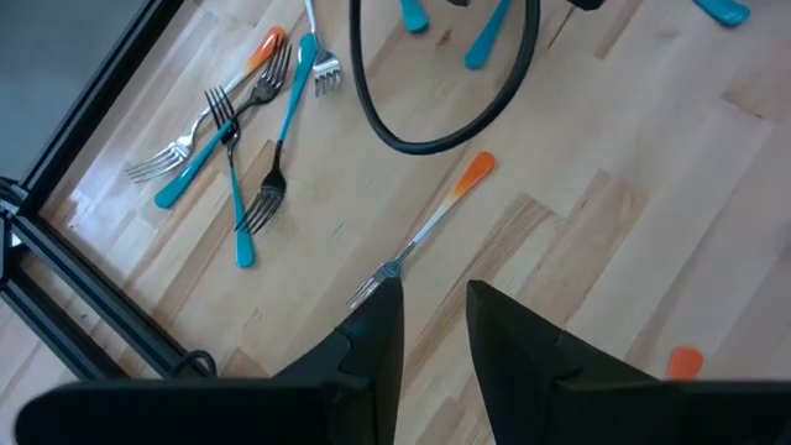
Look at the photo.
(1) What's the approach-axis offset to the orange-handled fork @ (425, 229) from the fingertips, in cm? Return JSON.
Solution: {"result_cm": 21.9}
